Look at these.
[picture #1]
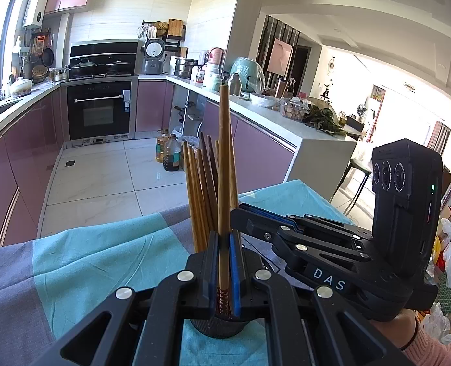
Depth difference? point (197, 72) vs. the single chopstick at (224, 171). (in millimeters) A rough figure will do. 1570
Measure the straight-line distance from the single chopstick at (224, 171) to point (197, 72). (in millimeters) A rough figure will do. 1912
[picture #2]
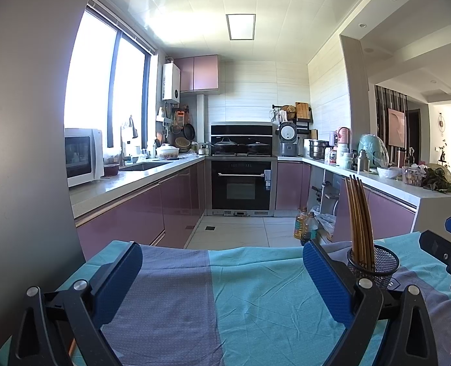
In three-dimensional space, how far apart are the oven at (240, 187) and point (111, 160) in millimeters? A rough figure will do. 1643
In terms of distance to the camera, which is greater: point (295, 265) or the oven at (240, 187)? oven at (240, 187)
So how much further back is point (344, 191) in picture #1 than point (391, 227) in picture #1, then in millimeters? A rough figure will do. 2502
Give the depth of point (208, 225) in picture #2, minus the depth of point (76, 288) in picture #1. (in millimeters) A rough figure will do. 2160
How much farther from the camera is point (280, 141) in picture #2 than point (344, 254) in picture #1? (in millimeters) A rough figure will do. 2612
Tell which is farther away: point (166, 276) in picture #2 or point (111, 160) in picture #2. point (111, 160) in picture #2
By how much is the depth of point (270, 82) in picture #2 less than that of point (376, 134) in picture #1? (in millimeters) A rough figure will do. 919
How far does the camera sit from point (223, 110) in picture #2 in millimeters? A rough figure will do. 2919
